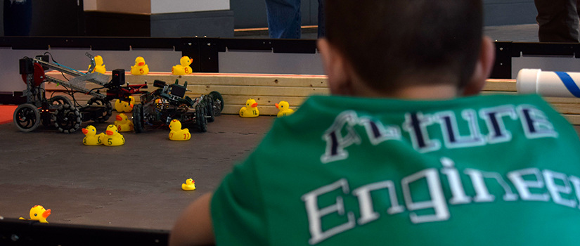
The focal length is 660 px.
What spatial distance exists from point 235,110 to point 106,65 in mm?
1036

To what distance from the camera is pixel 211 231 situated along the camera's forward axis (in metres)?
0.65

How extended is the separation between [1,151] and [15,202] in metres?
1.09

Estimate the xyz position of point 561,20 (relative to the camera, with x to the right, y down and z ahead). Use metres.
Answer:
(1.88, -0.72, 4.57)

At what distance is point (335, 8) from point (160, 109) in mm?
3687

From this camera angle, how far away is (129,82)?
15.6 ft

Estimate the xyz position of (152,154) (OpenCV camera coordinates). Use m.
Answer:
(-0.71, 0.16, 3.42)

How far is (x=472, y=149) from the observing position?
1.80 ft

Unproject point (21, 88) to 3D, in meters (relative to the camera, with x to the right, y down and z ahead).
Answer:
(-2.04, -0.26, 5.01)

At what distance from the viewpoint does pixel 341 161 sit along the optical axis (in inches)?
21.8

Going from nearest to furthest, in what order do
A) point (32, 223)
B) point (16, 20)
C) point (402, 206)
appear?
point (402, 206) < point (32, 223) < point (16, 20)

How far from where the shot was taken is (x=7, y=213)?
2.40 metres

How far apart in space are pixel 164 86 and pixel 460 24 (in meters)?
3.73

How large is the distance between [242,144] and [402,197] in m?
3.16

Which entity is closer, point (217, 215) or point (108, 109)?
point (217, 215)

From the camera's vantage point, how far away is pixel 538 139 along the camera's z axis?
0.57 meters

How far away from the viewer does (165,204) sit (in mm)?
2508

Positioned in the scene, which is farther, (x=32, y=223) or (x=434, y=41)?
(x=32, y=223)

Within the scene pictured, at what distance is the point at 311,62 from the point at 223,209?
402 centimetres

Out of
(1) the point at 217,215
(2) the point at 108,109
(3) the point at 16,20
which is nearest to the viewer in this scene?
(1) the point at 217,215

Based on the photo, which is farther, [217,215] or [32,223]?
[32,223]

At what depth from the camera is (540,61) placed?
4199mm

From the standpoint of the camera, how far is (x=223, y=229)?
61cm
